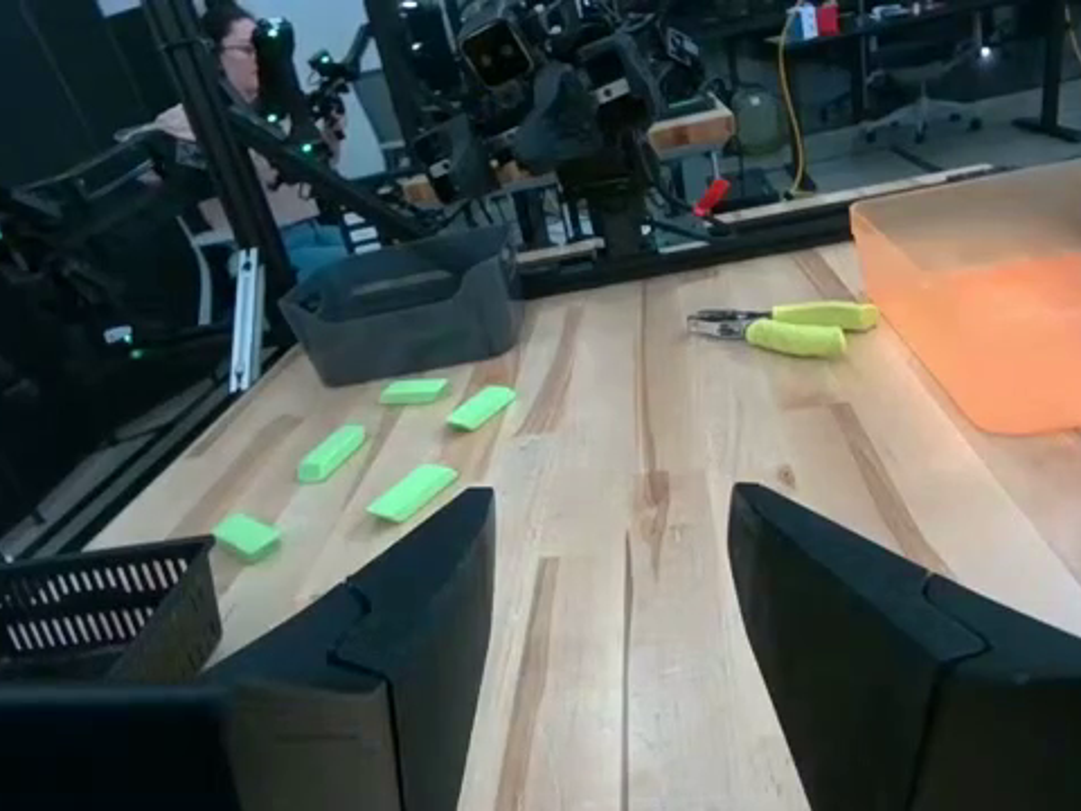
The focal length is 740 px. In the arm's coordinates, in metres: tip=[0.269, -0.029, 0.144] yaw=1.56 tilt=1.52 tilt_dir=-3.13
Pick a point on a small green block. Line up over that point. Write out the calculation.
Small green block: at (494, 397)
Spot straight below the gripper: below the picture
Offset right in the picture: about -0.095 m
Offset up in the picture: about 0.410 m
Picture right, in the arm's axes = (cos(yaw), sin(yaw)) = (cos(1.56), sin(1.56)) = (0.011, 1.000)
Picture up, in the arm's axes = (-sin(yaw), cos(yaw)) = (-1.000, 0.011)
Move = offset right * picture right + offset up * picture up = -0.095 * (0.011, 1.000) + 0.410 * (-1.000, 0.011) = (-0.411, -0.090) m
New position = tip + move = (0.269, -0.029) + (-0.411, -0.090) = (-0.142, -0.119) m
Length of the move = sqrt((-0.411)^2 + (-0.090)^2) = 0.421 m
Lined up already (within 0.02 m)? 0.421 >= 0.02, so no
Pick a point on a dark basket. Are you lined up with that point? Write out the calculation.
Dark basket: at (102, 616)
Spot straight below the gripper: below the picture
Offset right in the picture: about -0.278 m
Offset up in the picture: about 0.199 m
Picture right, in the arm's axes = (cos(yaw), sin(yaw)) = (cos(1.56), sin(1.56)) = (0.011, 1.000)
Picture up, in the arm's axes = (-sin(yaw), cos(yaw)) = (-1.000, 0.011)
Move = offset right * picture right + offset up * picture up = -0.278 * (0.011, 1.000) + 0.199 * (-1.000, 0.011) = (-0.202, -0.276) m
New position = tip + move = (0.269, -0.029) + (-0.202, -0.276) = (0.067, -0.305) m
Length of the move = sqrt((-0.202)^2 + (-0.276)^2) = 0.342 m
Lined up (within 0.02 m)? 0.342 >= 0.02, so no
